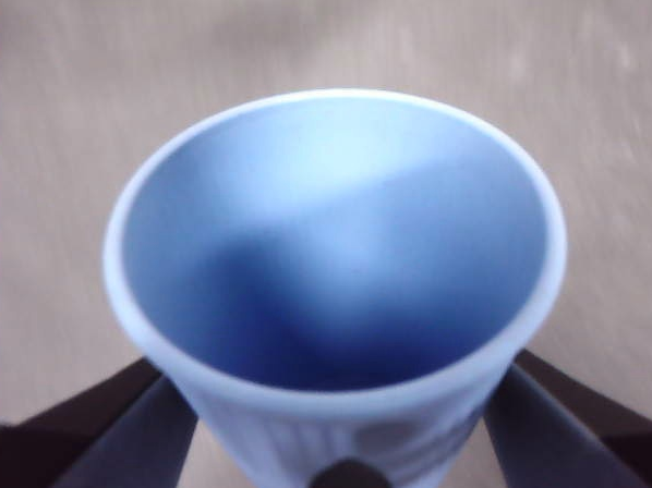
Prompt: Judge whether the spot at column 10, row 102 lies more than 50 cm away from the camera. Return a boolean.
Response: False

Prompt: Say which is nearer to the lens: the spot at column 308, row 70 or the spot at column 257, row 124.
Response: spot at column 257, row 124

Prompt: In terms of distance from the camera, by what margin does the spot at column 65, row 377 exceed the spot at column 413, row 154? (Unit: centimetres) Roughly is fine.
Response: 9

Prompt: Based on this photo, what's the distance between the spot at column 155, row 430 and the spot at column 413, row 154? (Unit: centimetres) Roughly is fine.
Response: 8

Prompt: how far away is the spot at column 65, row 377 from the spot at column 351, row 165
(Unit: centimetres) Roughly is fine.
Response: 16

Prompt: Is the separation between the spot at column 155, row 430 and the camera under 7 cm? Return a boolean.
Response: False

